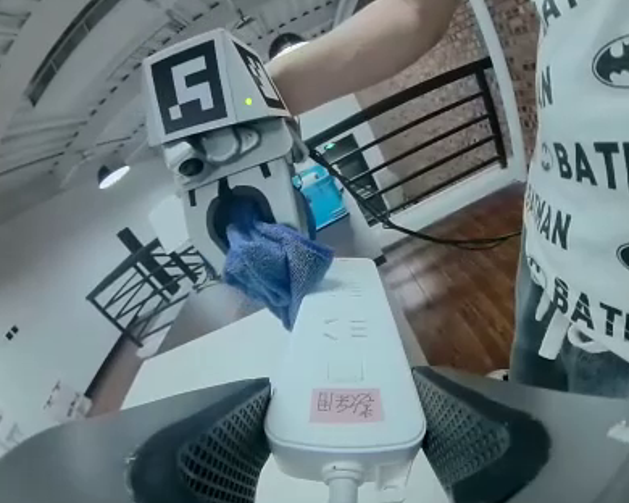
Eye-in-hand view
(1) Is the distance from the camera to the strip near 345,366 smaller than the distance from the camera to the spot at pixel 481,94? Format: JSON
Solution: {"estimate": true}
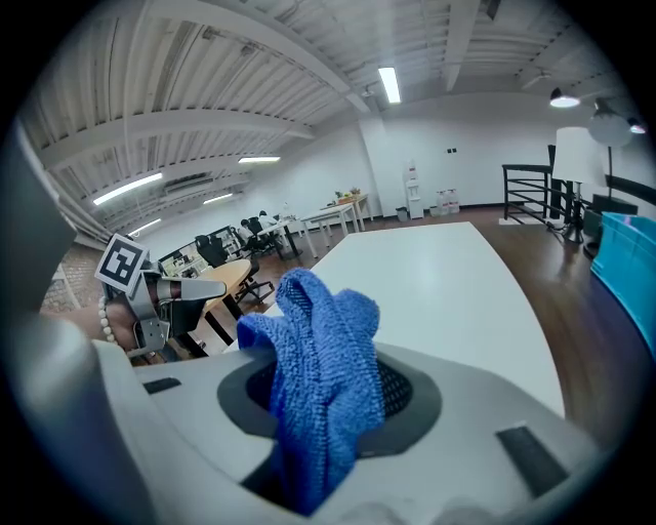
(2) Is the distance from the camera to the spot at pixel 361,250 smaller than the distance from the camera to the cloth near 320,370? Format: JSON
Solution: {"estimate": false}
